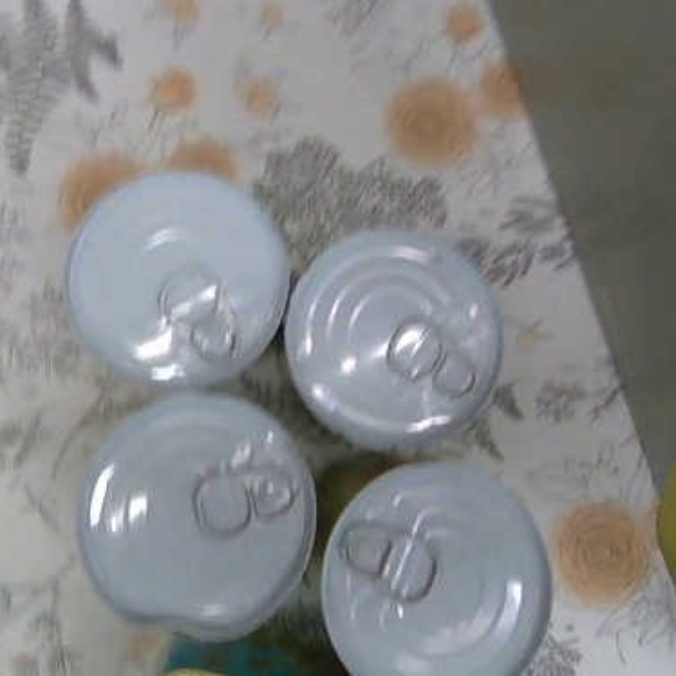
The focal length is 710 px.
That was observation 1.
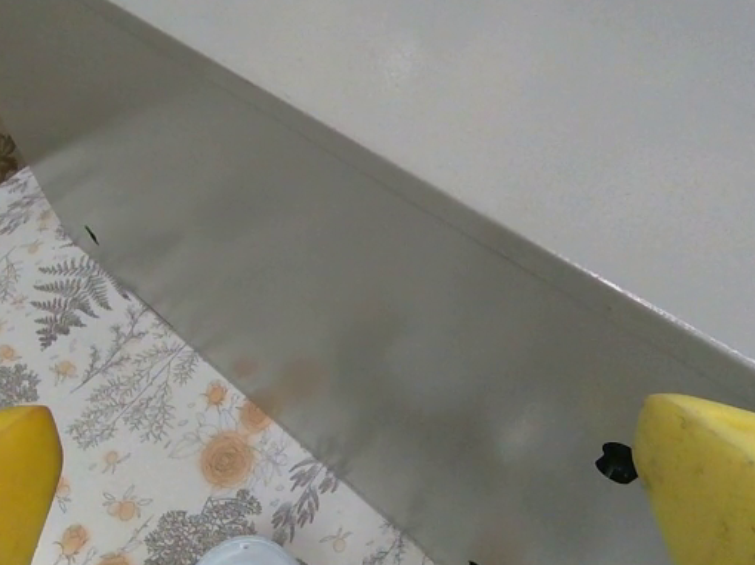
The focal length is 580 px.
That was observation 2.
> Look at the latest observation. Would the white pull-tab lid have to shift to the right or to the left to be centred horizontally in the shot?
Right
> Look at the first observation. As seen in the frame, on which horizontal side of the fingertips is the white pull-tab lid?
Left
